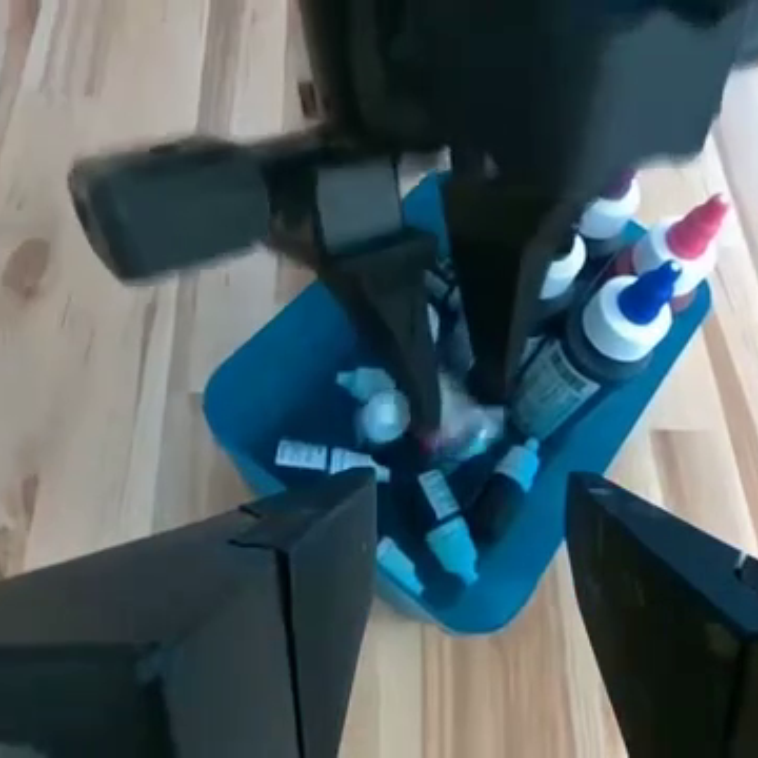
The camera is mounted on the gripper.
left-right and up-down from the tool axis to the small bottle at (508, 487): Right by 2.7 centimeters, down by 8.4 centimeters.
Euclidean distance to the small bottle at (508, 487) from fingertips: 17.5 centimeters.
